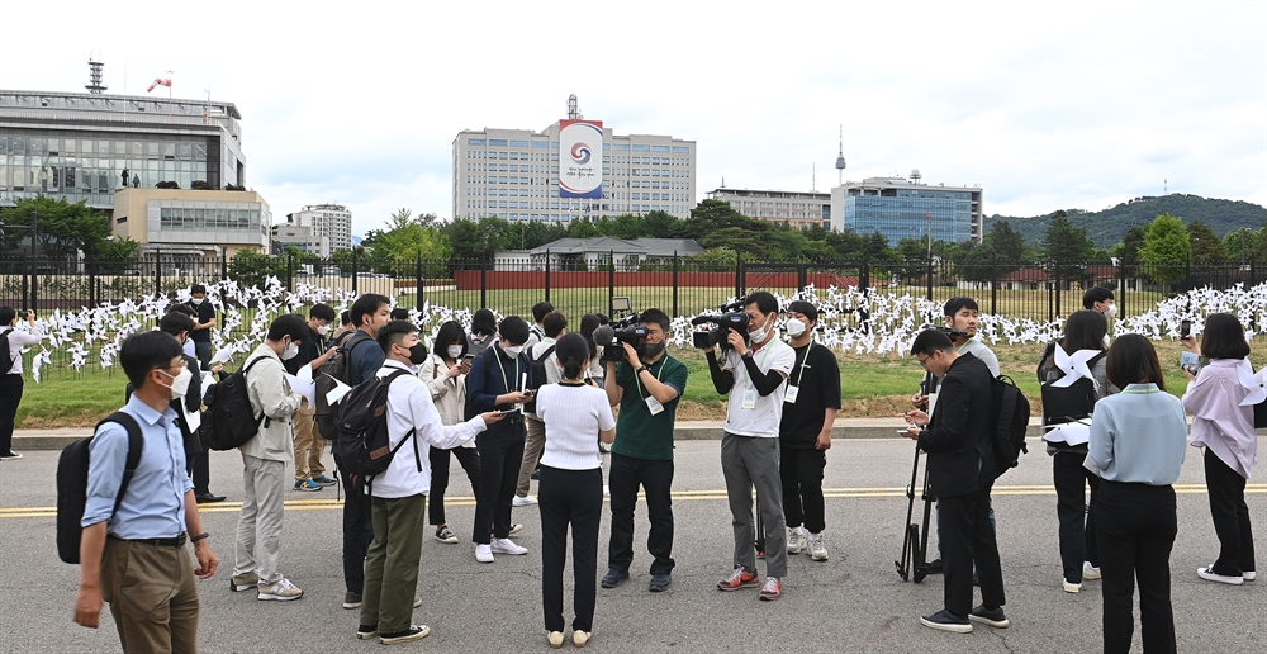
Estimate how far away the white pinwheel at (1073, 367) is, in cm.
629.7
